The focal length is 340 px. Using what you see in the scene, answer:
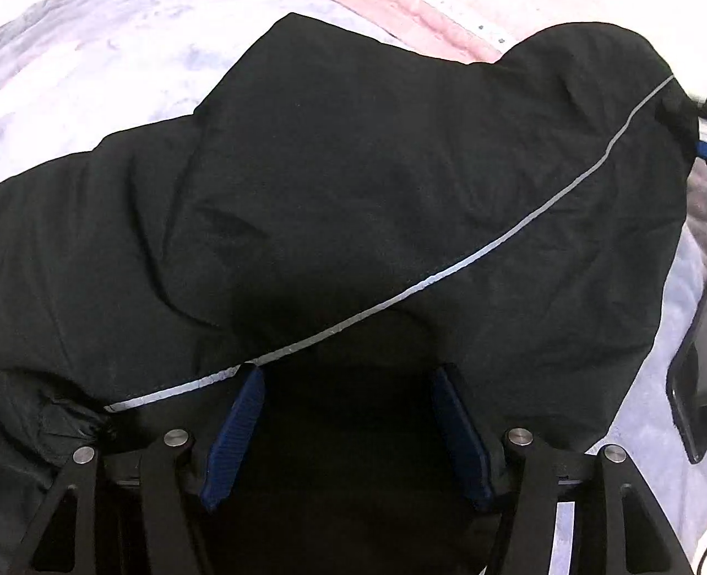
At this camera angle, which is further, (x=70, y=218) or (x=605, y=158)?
(x=605, y=158)

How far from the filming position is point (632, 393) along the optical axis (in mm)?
131

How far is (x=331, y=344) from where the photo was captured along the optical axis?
0.388 feet

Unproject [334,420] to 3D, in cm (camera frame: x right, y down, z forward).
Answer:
(-0.6, 4.4, 10.7)

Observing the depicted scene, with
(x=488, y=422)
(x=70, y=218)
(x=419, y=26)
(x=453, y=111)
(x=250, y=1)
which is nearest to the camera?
(x=488, y=422)

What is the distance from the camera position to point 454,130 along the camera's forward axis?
0.139m

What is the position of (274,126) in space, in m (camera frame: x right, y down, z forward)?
(-0.033, -0.066, 0.128)

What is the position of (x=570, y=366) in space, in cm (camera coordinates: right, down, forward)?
(9.4, 3.5, 12.4)

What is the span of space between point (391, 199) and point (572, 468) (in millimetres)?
109

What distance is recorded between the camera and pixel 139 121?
168 millimetres

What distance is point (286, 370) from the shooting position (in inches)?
4.49

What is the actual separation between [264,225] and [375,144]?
0.181 ft

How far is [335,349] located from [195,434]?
0.057 meters

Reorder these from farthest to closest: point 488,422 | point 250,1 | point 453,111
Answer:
point 250,1, point 453,111, point 488,422

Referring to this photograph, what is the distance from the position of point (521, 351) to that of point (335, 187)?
99mm

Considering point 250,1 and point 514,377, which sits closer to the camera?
point 514,377

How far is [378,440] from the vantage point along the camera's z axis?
4.07 inches

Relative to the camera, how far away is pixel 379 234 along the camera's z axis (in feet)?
0.410

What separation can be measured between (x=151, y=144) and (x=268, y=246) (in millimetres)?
81

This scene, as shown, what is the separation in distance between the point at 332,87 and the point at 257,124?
0.121 ft

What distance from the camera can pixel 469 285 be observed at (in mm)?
129

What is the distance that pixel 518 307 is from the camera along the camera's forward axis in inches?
5.03
